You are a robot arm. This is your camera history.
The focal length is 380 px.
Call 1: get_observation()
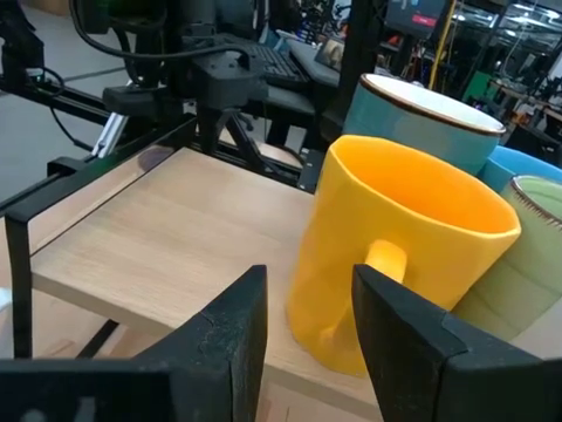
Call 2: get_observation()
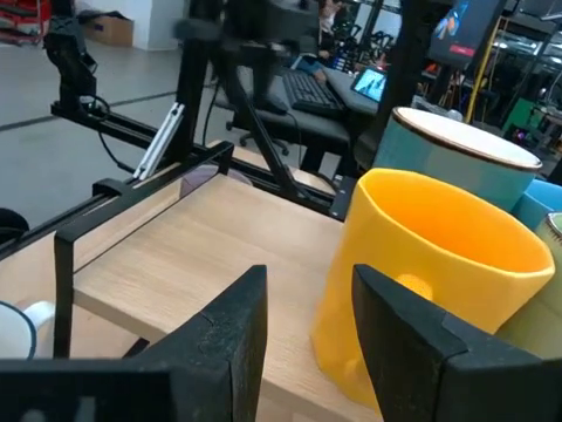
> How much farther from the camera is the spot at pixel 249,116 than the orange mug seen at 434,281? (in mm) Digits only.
501
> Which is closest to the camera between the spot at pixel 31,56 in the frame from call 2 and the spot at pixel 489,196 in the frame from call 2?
spot at pixel 489,196 in the frame from call 2
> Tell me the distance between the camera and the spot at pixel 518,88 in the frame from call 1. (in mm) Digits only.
4510
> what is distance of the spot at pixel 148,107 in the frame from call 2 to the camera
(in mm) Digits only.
3220
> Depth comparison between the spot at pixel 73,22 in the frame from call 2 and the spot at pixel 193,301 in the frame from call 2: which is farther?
spot at pixel 73,22 in the frame from call 2
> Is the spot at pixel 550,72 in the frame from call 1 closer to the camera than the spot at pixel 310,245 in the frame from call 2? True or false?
false
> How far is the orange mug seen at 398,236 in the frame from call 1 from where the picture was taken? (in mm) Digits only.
140
